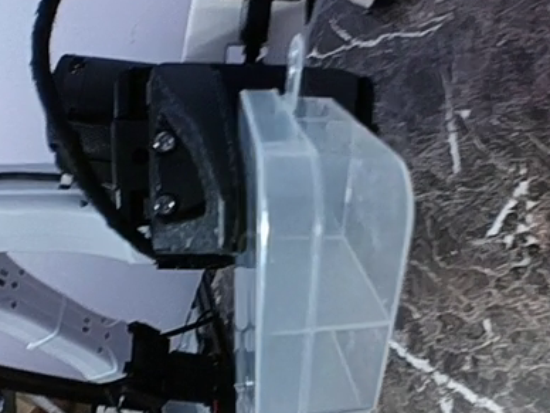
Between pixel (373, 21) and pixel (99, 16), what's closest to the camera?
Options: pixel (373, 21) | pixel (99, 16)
pixel (373, 21)
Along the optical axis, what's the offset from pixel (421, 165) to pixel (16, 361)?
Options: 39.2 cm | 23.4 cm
39.2 cm
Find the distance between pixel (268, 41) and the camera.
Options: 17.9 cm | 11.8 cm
17.9 cm
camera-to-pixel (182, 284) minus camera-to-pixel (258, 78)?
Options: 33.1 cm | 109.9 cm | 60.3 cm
60.3 cm
